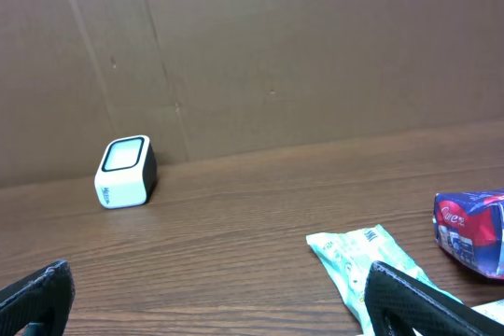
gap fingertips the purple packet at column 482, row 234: 24.1 cm.
